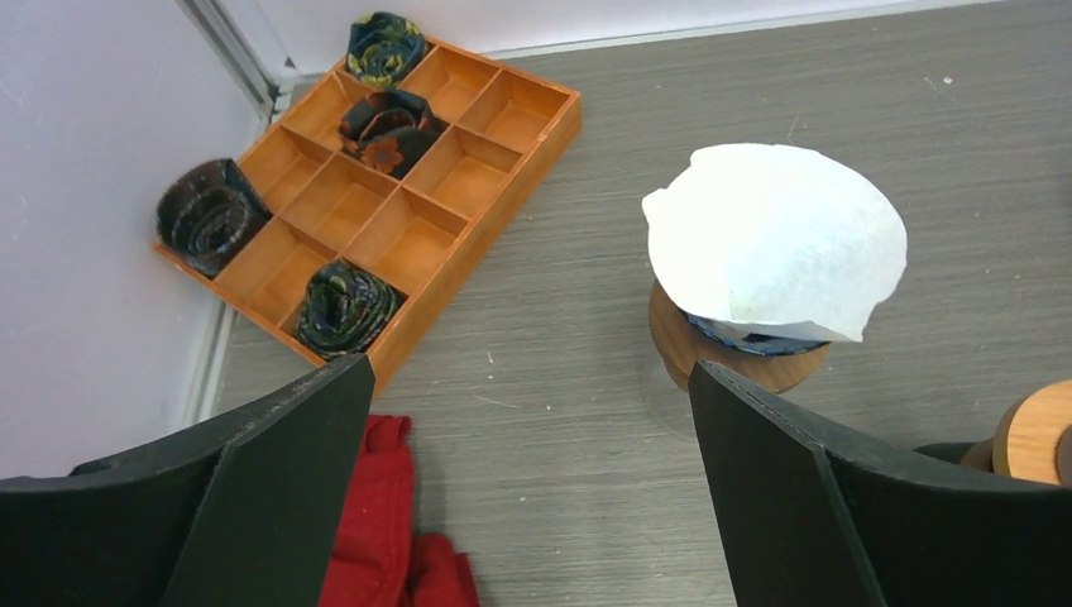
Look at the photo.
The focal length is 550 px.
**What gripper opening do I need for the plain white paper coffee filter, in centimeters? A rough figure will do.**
approx. 11 cm

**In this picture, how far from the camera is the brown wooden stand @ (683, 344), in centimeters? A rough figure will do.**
approx. 30 cm

